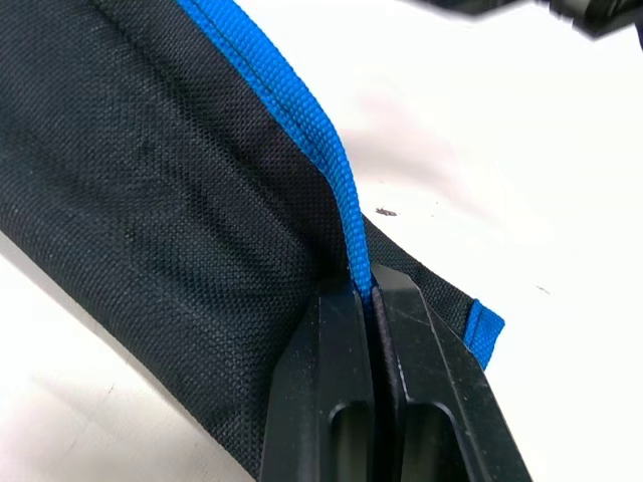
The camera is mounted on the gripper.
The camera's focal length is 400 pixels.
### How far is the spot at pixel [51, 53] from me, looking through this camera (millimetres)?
91 mm

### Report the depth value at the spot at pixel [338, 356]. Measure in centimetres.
6.2 cm

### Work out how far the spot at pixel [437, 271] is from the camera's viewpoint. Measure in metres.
0.124 m

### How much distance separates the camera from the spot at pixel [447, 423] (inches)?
2.2 in

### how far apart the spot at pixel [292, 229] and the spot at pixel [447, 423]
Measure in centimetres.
5.4 cm

